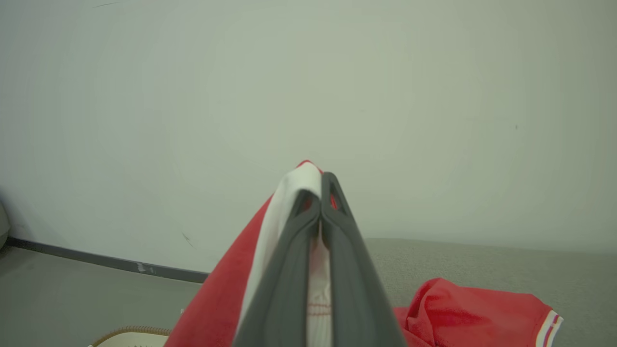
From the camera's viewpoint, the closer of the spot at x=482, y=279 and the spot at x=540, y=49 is the spot at x=482, y=279.
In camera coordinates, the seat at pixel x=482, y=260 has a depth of 408 mm.
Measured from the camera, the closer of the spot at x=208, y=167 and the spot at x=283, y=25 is the spot at x=283, y=25.
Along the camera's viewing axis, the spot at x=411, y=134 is 518 mm out.
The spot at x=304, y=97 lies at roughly 525 mm from the camera.
